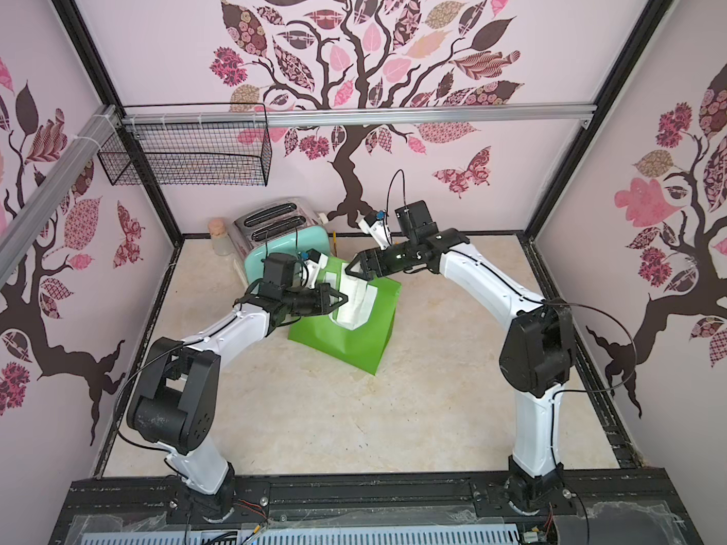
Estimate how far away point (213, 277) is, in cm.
113.2
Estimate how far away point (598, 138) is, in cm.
97.2
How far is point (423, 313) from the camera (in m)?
1.05
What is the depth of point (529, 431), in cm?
61.1
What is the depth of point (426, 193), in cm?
117.0
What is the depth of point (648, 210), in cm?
81.2
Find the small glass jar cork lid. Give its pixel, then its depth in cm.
(219, 227), 110.5 cm
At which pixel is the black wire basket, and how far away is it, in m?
(133, 154), 0.978 m
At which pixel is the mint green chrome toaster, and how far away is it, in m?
(291, 225), 1.004 m
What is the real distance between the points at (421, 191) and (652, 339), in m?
0.68
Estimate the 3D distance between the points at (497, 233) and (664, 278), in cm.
50.8
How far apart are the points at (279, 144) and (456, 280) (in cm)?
64.0
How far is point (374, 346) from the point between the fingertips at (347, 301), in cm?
12.2
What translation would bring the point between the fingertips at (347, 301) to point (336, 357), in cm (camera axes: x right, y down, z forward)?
-2.6, 13.7, 2.3
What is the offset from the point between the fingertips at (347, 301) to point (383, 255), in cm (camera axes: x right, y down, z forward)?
7.7, -10.5, -6.9
